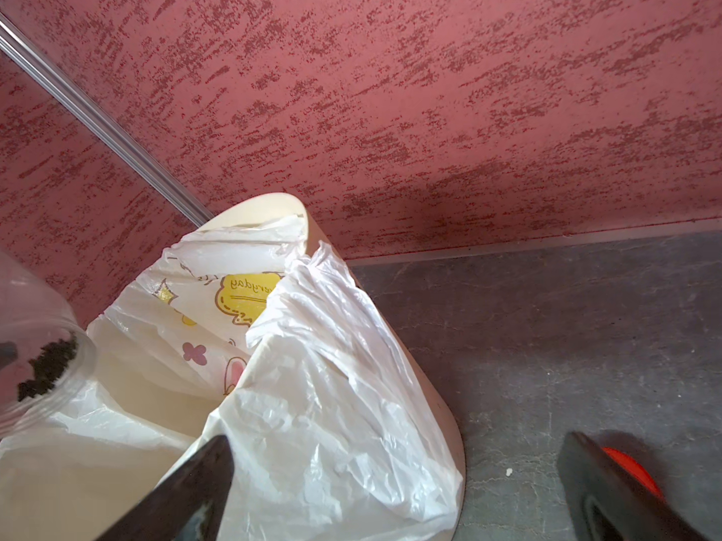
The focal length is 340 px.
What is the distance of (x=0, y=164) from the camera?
2.039 feet

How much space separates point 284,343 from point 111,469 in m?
0.219

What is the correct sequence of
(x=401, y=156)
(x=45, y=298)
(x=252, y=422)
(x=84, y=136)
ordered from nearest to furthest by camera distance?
(x=252, y=422) → (x=45, y=298) → (x=401, y=156) → (x=84, y=136)

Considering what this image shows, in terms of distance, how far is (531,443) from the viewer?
32.8 centimetres

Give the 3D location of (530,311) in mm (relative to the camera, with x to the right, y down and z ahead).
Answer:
(218, 48, 413)

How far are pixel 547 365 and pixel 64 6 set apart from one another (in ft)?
2.665

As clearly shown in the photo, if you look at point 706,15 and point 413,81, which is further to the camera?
point 413,81

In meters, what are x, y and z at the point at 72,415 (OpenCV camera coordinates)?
(-0.211, 0.100, 0.273)

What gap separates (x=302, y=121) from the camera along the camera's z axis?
0.509 metres

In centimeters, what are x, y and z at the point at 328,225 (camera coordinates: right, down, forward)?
(-6.1, -8.6, 69.0)

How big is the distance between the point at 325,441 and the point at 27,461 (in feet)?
0.760

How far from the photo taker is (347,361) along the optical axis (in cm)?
14.7

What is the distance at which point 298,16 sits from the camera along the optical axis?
393mm

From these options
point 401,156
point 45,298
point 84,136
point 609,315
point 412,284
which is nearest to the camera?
point 45,298

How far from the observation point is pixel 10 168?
630 mm

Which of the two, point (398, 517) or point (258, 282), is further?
point (258, 282)

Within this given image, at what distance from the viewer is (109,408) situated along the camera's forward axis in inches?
10.75

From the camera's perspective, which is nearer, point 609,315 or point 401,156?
point 609,315

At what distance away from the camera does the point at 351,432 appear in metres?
0.161

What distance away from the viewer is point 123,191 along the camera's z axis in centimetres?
74.8

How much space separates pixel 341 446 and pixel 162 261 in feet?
0.885

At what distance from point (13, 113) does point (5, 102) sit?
0.017 meters

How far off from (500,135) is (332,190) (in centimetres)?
30.1
